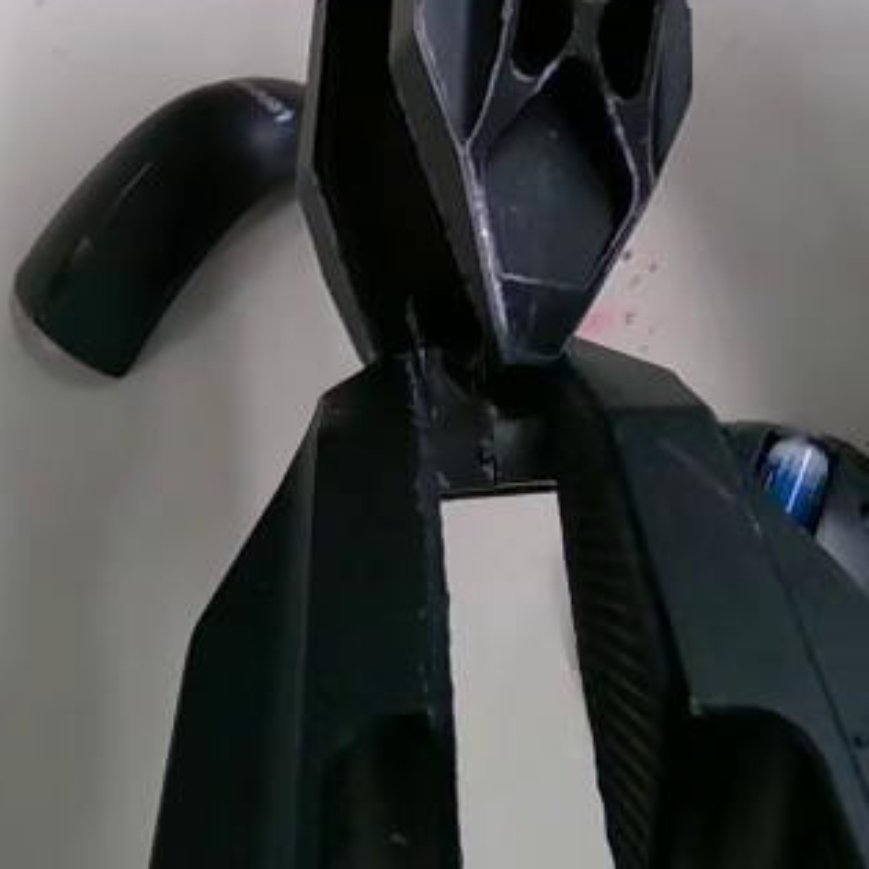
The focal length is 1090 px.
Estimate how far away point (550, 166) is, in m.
0.095
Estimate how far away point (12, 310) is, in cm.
31.0
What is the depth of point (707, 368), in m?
0.256
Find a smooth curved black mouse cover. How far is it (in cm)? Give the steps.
Location: (153, 233)
Edges: (49, 339), (279, 78)
Span in pixels = √((279 − 49)² + (339 − 78)²) = 348 px
Physical span ≈ 9.6 cm
Depth = focal length × physical span ÷ span in pixels = 1090 × 9.6 ÷ 348 = 30.1 cm
